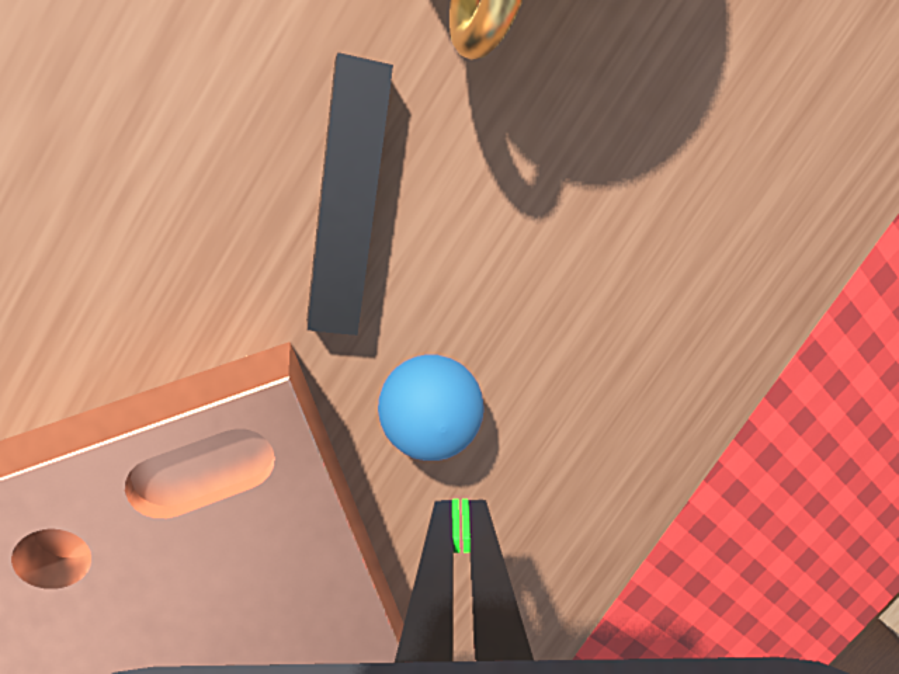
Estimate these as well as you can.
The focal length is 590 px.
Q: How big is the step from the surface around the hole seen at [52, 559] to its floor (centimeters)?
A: 1.6
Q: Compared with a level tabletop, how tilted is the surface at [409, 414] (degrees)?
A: 38
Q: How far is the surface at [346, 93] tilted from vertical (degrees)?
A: 90
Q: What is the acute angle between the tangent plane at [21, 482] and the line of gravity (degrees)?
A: 89
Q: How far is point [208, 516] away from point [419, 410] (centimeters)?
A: 7.7
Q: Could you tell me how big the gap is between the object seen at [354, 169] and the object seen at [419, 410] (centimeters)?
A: 1.9
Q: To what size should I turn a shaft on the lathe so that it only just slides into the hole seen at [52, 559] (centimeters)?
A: 2.2
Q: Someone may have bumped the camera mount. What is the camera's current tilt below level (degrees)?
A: 68
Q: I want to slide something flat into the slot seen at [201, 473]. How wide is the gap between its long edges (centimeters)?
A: 2.2
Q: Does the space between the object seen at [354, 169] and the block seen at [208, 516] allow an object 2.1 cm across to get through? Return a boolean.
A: False
